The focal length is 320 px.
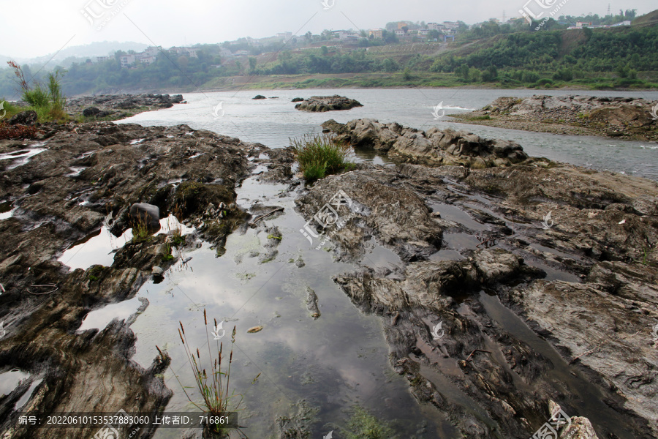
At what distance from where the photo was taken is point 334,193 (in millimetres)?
8844

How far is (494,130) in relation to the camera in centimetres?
2086

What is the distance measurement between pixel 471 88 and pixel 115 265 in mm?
66675

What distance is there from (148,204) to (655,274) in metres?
9.98

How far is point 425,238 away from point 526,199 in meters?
4.29

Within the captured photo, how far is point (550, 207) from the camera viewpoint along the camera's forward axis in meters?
7.55

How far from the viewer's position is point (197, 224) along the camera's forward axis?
7.51 metres

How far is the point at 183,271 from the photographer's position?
562 cm

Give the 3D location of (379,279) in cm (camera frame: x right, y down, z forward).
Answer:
(82, 99, 521)

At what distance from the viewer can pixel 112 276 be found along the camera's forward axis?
205 inches

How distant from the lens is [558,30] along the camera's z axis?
78625 millimetres

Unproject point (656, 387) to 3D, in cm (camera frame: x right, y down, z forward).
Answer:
(325, 166, 315)

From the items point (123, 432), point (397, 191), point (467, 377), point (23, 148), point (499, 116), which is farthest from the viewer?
point (499, 116)

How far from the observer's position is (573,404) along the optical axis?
313 cm

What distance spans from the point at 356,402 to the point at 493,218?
5.95 m

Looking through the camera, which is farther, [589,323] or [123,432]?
[589,323]

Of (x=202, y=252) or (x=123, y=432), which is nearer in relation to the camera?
(x=123, y=432)

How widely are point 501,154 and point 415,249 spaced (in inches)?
355

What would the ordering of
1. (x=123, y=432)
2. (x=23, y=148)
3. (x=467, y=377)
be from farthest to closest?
1. (x=23, y=148)
2. (x=467, y=377)
3. (x=123, y=432)

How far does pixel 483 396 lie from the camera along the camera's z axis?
10.6 ft

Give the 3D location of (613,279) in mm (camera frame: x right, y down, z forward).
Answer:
(4278, 908, 4777)

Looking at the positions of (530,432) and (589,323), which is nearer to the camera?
(530,432)

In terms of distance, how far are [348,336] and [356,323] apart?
0.29m
